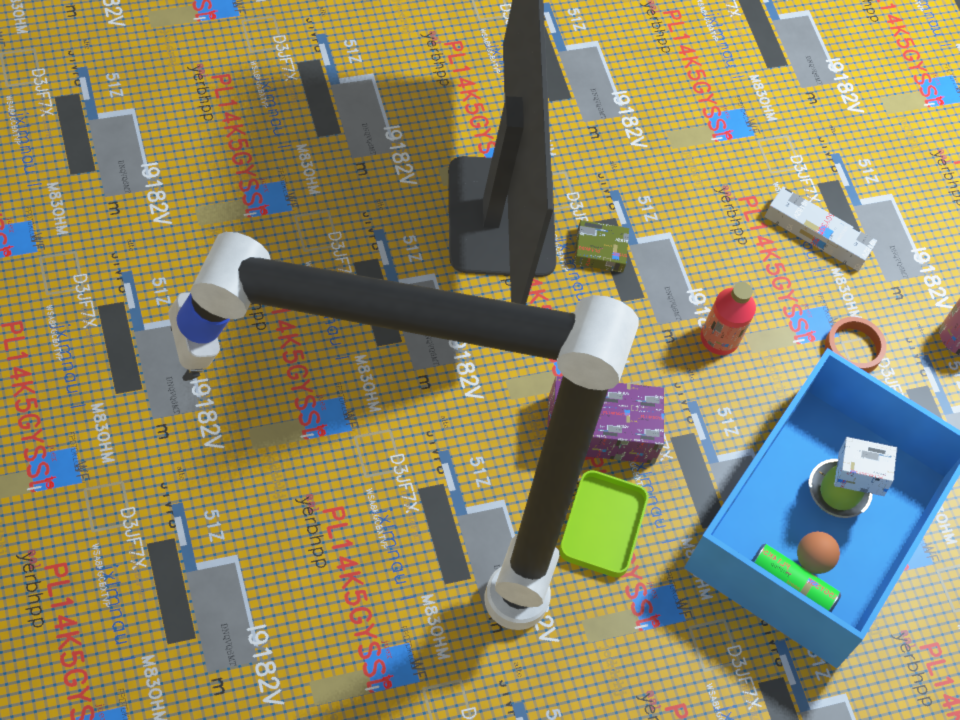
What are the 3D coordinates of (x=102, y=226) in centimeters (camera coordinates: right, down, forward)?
(-58.4, -20.7, 277.6)

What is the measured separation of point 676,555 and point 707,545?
0.352ft

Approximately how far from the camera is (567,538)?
8.580 ft

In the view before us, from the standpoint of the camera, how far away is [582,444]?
2.077 meters

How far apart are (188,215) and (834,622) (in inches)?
45.72

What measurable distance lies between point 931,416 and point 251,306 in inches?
40.74

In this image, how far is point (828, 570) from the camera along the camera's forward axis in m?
2.586

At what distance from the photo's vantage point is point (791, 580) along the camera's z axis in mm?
2571

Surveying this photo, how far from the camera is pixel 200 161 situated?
285.7 centimetres

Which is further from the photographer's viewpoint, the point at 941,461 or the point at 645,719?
the point at 941,461

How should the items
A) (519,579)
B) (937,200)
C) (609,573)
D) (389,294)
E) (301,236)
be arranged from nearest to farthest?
(389,294) → (519,579) → (609,573) → (301,236) → (937,200)

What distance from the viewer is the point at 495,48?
9.979 feet

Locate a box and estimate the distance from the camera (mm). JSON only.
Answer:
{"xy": [601, 246], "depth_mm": 2842}

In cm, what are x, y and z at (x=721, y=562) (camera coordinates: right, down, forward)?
(34.2, 28.7, 254.1)

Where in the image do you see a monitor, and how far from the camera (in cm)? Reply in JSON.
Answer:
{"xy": [517, 176], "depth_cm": 267.5}

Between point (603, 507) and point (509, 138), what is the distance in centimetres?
56.2

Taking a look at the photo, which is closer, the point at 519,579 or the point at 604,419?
the point at 519,579

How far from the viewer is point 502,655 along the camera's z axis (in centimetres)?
251.9

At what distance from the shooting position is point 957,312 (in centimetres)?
279.7
